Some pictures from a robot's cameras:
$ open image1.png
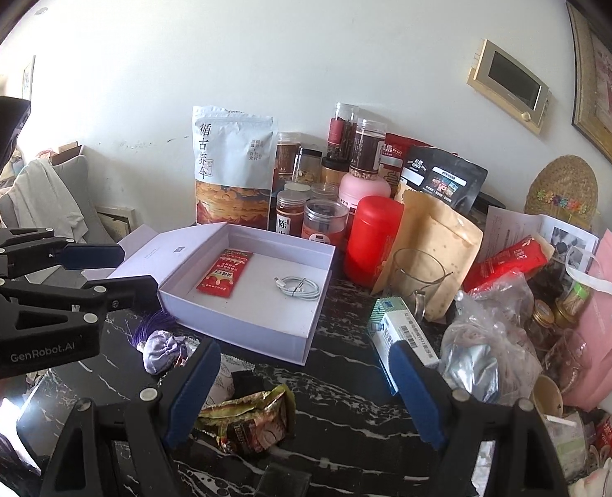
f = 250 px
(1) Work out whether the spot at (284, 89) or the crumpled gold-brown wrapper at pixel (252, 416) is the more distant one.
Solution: The spot at (284, 89).
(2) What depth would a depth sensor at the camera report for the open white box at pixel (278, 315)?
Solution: Roughly 379 mm.
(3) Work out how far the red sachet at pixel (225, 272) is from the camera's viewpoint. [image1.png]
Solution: Roughly 438 mm.
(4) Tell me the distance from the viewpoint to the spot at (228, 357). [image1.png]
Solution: Roughly 281 mm.
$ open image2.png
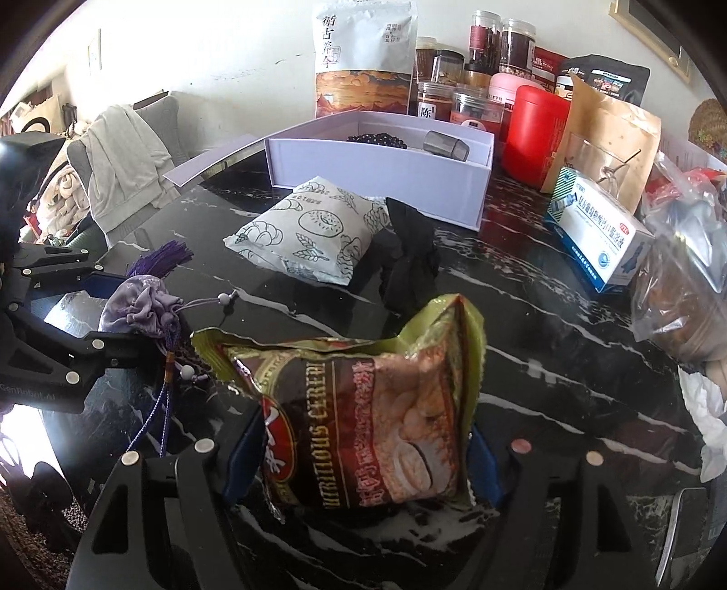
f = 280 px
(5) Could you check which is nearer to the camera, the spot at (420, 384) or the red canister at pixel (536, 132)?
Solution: The spot at (420, 384).
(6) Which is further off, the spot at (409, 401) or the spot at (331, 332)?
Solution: The spot at (331, 332).
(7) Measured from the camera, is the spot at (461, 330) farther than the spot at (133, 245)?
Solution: No.
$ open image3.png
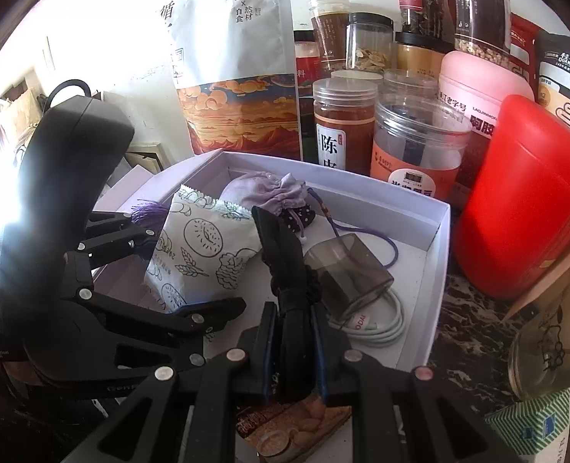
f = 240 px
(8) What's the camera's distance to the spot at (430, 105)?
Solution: Roughly 160 mm.
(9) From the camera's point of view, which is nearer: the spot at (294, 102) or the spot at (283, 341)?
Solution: The spot at (283, 341).
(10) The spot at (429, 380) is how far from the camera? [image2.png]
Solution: Roughly 83 mm.
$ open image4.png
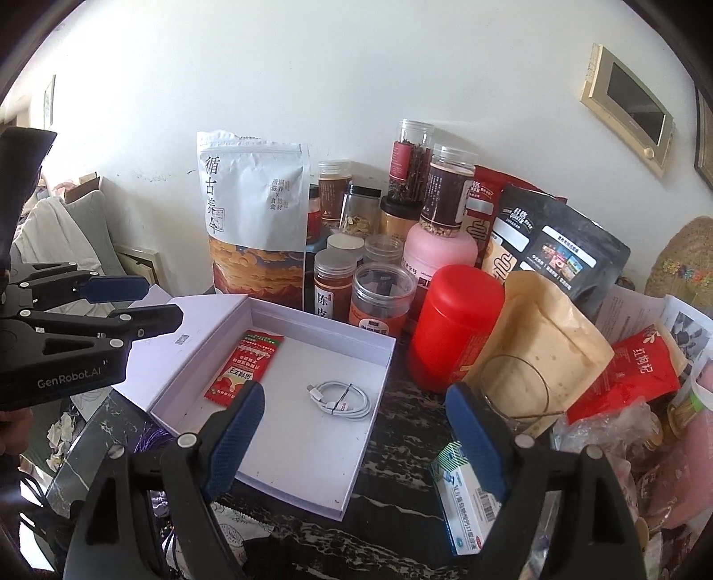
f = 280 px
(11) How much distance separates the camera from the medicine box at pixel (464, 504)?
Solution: Roughly 188 mm.
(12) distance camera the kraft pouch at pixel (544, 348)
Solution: Roughly 242 mm.
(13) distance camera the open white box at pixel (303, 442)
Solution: Roughly 282 mm.
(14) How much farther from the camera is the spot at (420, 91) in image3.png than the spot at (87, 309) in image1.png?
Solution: 97 mm.
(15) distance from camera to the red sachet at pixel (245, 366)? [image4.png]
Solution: Roughly 342 mm.
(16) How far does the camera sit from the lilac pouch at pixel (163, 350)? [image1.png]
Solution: Roughly 253 mm.
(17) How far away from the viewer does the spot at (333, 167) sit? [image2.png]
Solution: Roughly 239 mm.
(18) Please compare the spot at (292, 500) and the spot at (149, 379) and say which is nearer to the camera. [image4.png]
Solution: The spot at (292, 500).
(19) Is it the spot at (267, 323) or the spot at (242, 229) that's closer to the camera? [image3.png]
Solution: The spot at (267, 323).
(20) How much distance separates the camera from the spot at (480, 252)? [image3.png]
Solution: Roughly 139 mm.
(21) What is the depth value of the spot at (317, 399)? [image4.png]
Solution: Roughly 317 mm.
